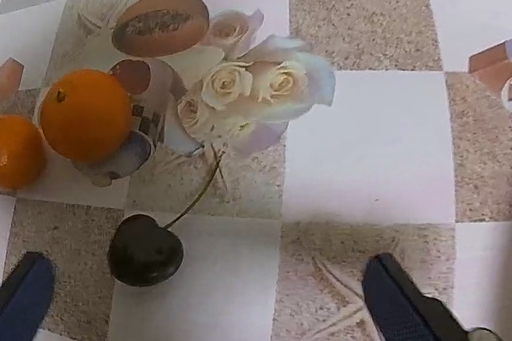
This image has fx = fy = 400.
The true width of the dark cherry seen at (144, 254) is 0.026 meters.
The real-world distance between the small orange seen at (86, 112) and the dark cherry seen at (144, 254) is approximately 0.060 meters.
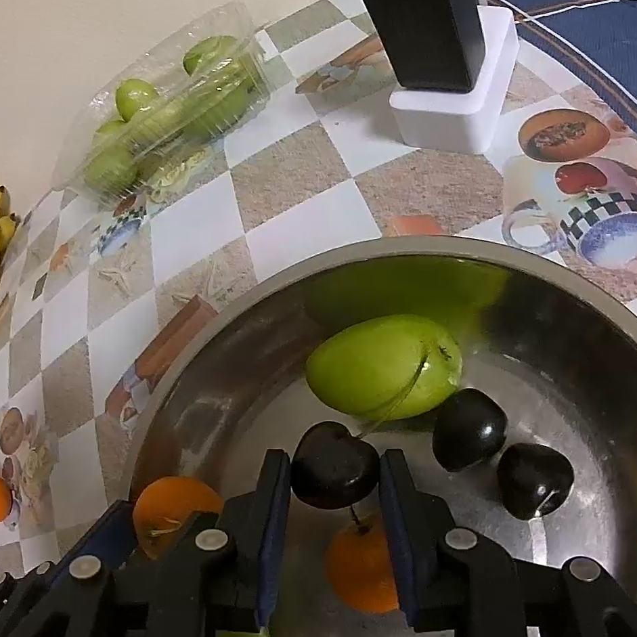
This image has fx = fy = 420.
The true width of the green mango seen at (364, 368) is 0.035 meters.
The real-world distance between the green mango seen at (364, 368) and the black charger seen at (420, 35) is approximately 0.142 meters.
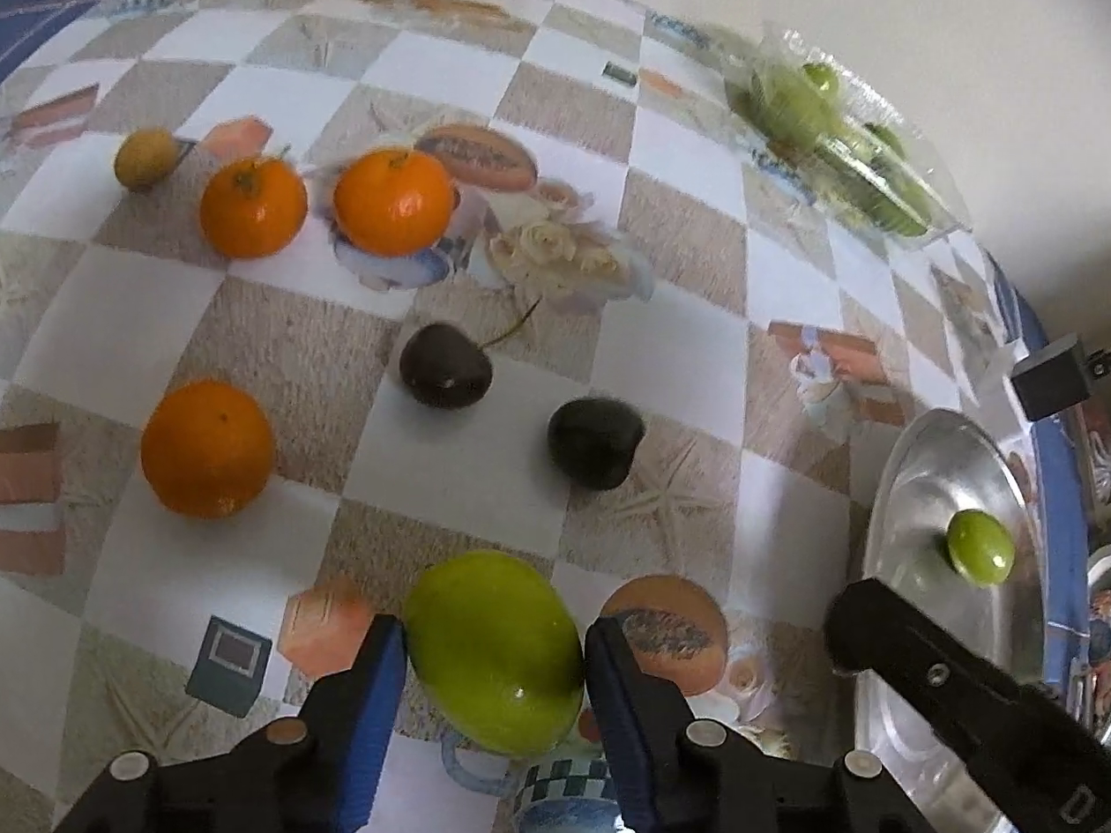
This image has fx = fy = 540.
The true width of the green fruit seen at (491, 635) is 0.035 meters.
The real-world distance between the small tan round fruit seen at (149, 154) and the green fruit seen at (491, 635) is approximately 0.206 meters.
